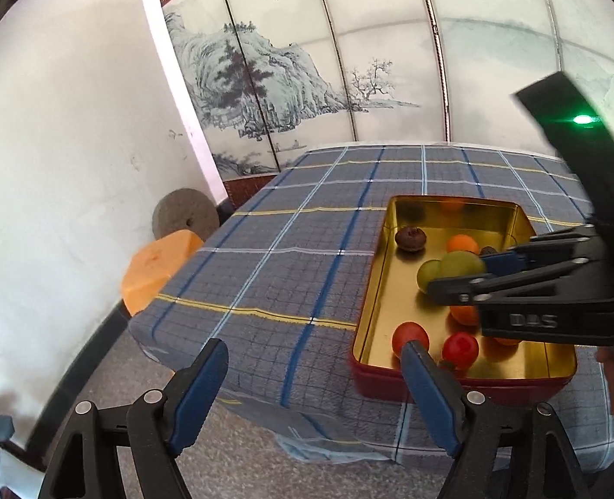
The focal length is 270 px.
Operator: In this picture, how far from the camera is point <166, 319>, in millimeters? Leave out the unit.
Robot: 310
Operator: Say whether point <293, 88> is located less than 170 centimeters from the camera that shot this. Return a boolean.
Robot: True
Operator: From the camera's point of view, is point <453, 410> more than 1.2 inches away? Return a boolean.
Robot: True
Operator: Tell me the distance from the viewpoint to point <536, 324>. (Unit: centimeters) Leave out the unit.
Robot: 7.3
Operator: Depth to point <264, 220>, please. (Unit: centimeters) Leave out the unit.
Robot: 45.5
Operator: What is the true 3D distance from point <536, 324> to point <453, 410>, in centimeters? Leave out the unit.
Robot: 5.1
